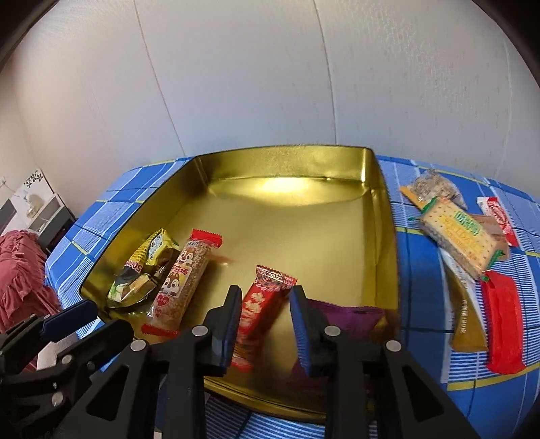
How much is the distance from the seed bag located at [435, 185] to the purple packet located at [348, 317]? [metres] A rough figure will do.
approx 0.20 meters
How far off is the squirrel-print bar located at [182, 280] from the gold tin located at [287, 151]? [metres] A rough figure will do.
Around 0.21 meters.
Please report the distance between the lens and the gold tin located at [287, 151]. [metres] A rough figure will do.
It's about 0.27 meters away.
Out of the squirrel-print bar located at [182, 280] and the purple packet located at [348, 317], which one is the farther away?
That's the squirrel-print bar.
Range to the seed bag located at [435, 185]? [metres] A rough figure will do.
Somewhere near 0.18 meters.
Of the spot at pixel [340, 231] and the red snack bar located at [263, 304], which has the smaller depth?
The red snack bar located at [263, 304], I think.
